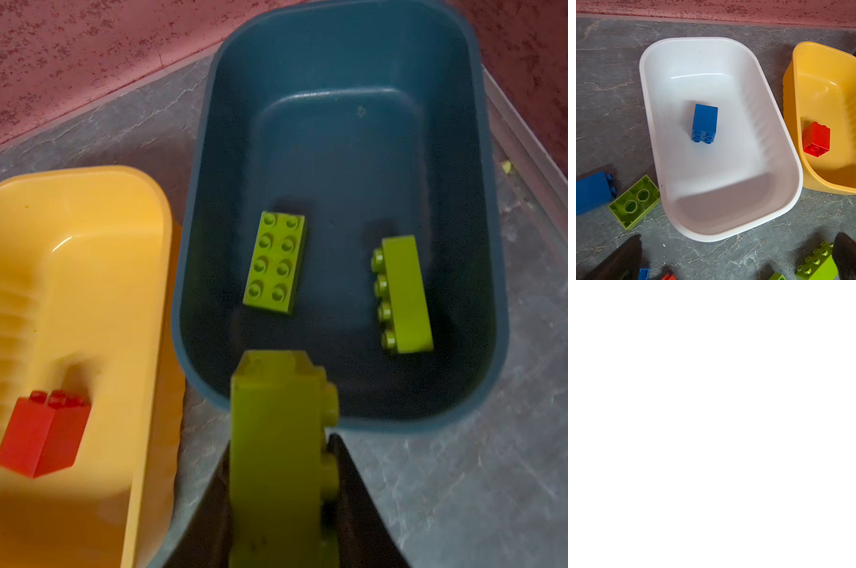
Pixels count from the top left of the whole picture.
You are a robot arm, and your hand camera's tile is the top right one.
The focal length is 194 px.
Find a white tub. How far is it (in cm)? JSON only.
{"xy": [762, 142], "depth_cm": 30.2}
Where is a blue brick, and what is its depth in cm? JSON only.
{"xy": [704, 123], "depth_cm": 26.2}
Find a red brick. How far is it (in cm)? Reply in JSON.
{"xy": [816, 139], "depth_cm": 30.2}
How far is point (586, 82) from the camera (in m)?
0.28
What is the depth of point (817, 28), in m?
0.49
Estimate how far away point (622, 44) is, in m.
0.32
